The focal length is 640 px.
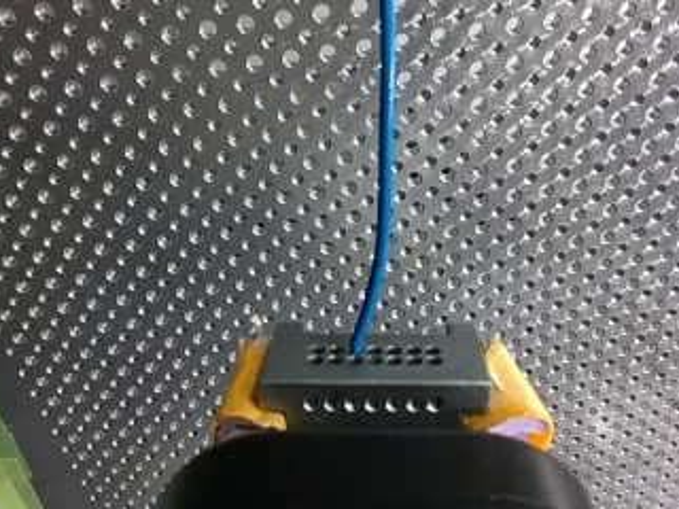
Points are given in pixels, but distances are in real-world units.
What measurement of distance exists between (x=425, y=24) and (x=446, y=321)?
201 millimetres

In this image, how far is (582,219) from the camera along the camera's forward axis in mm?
403

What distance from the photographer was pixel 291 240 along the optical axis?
16.15 inches

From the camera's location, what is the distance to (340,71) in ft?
1.159

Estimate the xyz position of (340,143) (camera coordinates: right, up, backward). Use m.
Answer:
(0.001, 0.065, -0.375)

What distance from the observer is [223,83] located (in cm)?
35.7

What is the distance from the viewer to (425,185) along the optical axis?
1.279ft

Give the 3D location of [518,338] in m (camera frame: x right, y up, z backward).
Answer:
(0.129, -0.060, -0.454)

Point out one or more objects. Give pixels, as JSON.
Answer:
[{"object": "blue cable", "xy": [387, 168]}, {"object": "dark connector", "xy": [374, 367]}]

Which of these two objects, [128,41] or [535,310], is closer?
[128,41]

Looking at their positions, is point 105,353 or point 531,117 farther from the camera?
point 105,353

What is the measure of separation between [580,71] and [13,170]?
0.329 meters

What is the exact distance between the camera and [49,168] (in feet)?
1.256

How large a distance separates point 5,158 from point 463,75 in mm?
266

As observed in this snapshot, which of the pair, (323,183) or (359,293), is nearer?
(323,183)

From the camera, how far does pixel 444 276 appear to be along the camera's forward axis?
0.425 meters

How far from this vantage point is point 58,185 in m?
0.389

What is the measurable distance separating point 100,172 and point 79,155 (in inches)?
0.57
